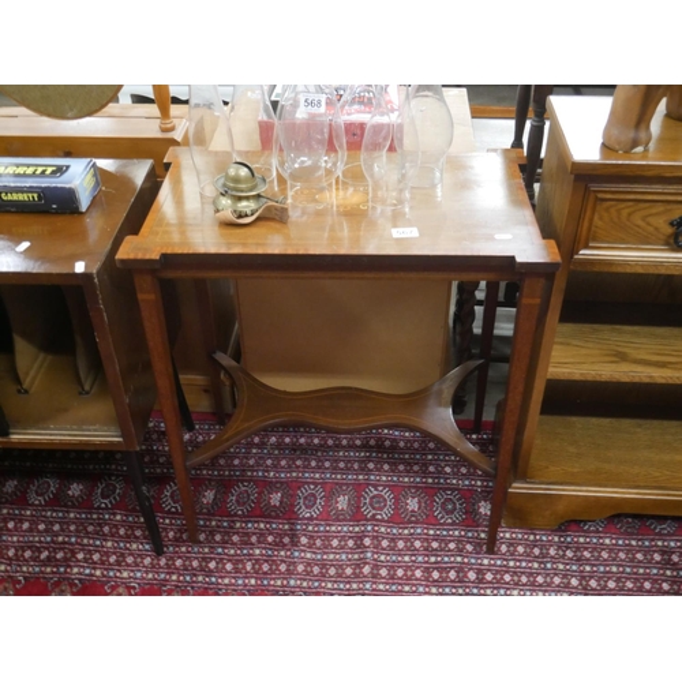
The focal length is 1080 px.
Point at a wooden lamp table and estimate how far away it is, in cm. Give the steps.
Position in the image: (347, 251)
Edge pixels: (142, 313), (551, 284)
Size in pixels = √((551 - 142)² + (313 - 284)²) = 410 px
Real size ≈ 62.9 cm
Depth = focal length · real size / size in pixels = 1080 · 62.9 / 410 = 165.7 cm
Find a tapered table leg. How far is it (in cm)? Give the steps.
Position in the image: (165, 388)
Edge pixels: (143, 270), (195, 540)
Size in pixels = √((195 - 143)² + (540 - 270)²) = 275 px
Real size ≈ 44.7 cm
Depth = focal length · real size / size in pixels = 1080 · 44.7 / 275 = 175.5 cm
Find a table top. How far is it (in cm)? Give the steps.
Position in the image: (351, 233)
Edge pixels: (122, 246), (535, 225)
Size in pixels = √((535 - 122)² + (246 - 225)²) = 414 px
Real size ≈ 62.8 cm
Depth = focal length · real size / size in pixels = 1080 · 62.8 / 414 = 163.8 cm
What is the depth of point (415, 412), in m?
1.977
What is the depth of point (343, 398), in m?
2.005
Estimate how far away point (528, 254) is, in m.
1.592
